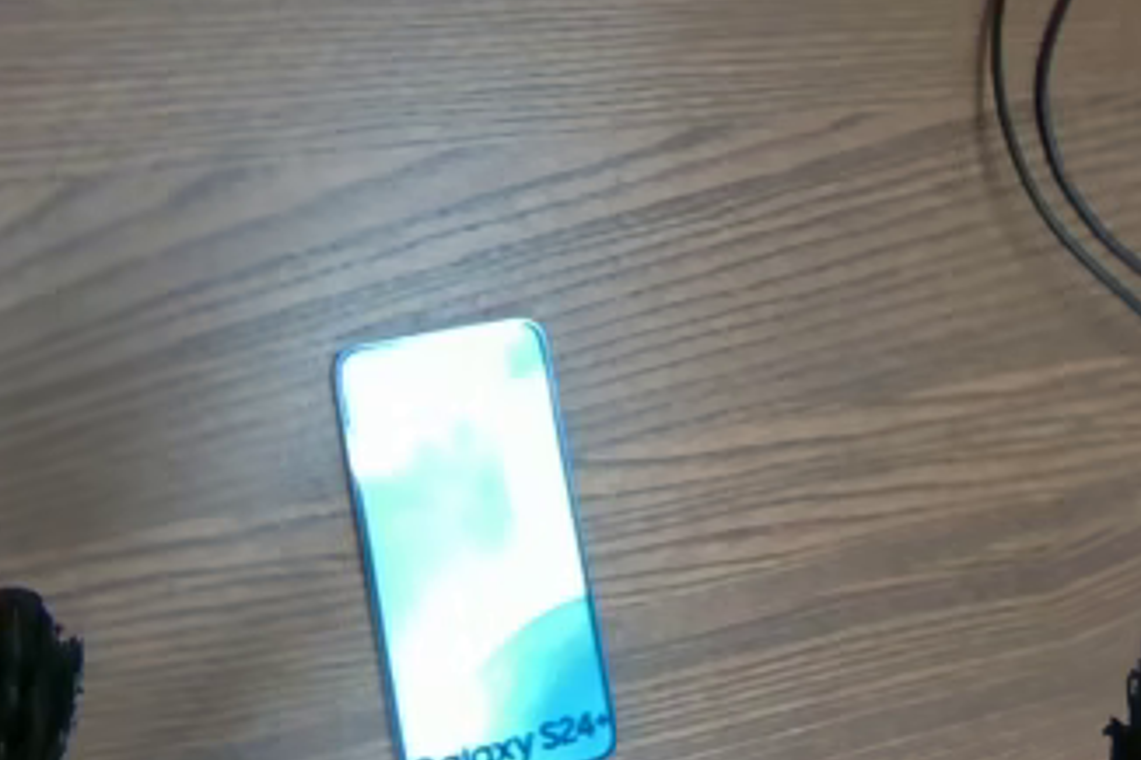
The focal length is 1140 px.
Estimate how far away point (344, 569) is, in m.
0.393
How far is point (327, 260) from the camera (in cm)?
40.8
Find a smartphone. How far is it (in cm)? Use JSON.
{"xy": [456, 460], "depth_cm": 40.3}
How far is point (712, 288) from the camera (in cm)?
45.4
